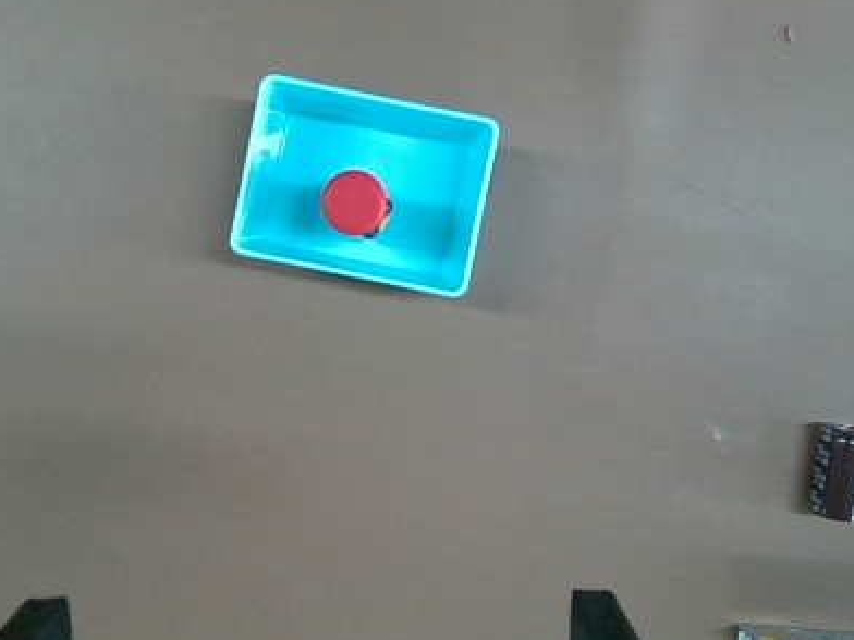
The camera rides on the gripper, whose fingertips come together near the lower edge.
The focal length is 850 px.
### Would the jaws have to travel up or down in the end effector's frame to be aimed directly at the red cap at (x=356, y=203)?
Up.

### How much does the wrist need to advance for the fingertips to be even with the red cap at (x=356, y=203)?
0.341 m.

